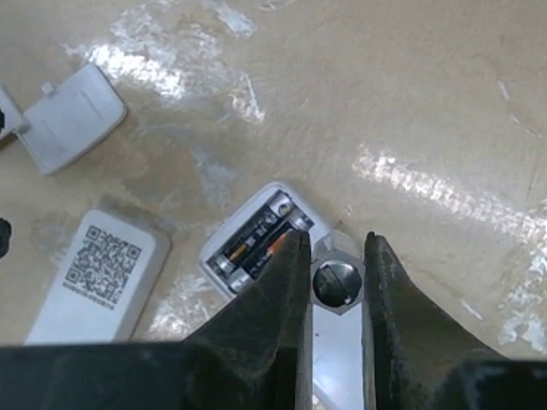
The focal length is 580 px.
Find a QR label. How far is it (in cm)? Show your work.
Location: (105, 260)
Endpoints: (87, 297), (116, 237)
Size in the image = sqrt((116 - 87)**2 + (297 - 237)**2) = 67 px
Real size ~ 2.8 cm
Depth = focal length * real size / size in the image = 580 * 2.8 / 67 = 24.2 cm
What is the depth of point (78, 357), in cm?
3.4
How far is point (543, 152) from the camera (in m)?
0.259
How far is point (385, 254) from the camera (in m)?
0.131
